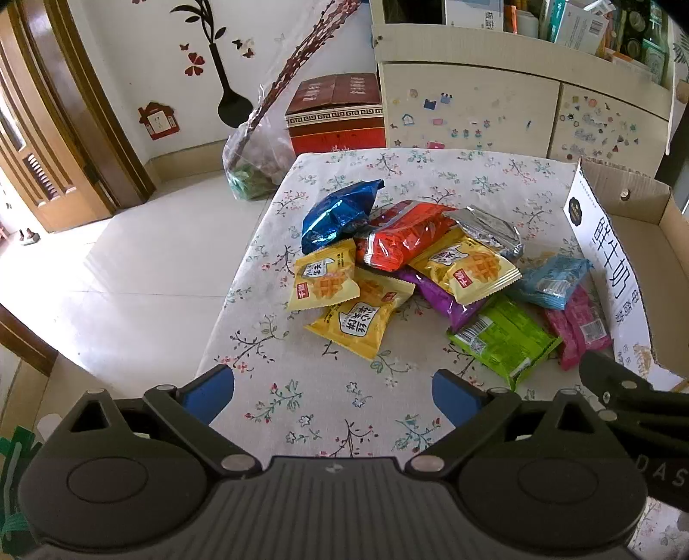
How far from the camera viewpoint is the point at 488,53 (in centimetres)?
30.1

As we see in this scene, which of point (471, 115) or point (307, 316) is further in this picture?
point (471, 115)

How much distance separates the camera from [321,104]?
59.1cm

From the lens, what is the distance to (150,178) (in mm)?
1098

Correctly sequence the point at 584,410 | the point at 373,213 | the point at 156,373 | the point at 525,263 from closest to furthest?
the point at 584,410, the point at 525,263, the point at 373,213, the point at 156,373

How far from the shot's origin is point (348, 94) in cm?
60.6

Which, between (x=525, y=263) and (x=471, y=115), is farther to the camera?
(x=471, y=115)

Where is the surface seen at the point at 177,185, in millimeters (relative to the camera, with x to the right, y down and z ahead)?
(-617, -436, 1103)

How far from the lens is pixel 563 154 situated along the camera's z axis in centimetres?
38.5

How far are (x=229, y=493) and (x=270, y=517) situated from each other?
0.038 feet

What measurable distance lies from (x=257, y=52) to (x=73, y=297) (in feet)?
3.36

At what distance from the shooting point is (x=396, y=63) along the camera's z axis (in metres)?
0.35

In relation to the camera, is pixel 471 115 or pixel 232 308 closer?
pixel 232 308

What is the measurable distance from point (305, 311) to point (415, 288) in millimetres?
106

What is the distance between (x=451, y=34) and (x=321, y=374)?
17.39 inches

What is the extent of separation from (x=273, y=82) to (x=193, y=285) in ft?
1.91

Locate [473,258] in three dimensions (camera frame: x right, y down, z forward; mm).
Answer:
(115, -31, 248)

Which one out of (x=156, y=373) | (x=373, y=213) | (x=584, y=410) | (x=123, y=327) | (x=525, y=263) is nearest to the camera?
(x=584, y=410)

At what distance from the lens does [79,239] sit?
1.10 meters

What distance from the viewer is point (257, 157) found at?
2.808ft

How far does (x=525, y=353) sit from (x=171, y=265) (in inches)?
34.58

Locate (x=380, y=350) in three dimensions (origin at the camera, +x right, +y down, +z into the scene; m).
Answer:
(0.039, 0.047, 0.270)

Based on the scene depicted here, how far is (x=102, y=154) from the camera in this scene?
897 millimetres
